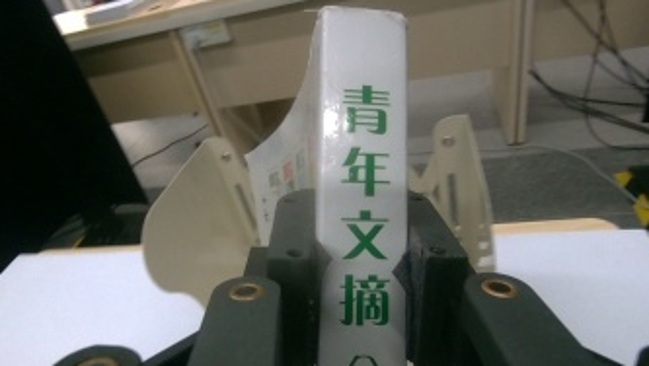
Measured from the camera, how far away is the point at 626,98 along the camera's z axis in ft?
5.659

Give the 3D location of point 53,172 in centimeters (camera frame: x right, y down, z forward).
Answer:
(-98.1, -3.9, 149.3)

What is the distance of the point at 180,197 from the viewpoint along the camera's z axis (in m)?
0.346

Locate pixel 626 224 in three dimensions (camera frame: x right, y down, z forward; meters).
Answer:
(0.872, 0.122, 1.240)

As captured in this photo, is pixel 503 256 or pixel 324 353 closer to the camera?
pixel 324 353

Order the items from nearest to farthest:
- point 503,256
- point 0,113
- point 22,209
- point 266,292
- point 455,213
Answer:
point 266,292 → point 455,213 → point 503,256 → point 0,113 → point 22,209

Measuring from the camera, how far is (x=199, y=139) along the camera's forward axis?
2.279 meters

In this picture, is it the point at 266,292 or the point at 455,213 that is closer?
the point at 266,292

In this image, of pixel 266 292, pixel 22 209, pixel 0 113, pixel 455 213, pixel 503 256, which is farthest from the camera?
pixel 22 209

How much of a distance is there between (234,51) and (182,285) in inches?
54.34

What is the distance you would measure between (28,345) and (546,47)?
5.211 ft

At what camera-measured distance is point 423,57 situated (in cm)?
150.7

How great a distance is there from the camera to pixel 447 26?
1432 millimetres

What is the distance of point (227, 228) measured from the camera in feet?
1.371

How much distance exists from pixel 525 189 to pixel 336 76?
1513mm

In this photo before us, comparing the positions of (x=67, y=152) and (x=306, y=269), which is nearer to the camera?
(x=306, y=269)

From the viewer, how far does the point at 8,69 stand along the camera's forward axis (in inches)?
50.67

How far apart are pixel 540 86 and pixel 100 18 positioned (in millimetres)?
1882

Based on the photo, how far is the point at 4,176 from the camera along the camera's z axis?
141.0 cm

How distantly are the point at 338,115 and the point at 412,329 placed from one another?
0.155 feet

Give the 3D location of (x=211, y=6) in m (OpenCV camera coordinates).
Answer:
(-0.394, -0.613, 1.471)

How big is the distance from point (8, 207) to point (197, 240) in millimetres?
1450

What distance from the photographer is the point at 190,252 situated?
35.3 cm
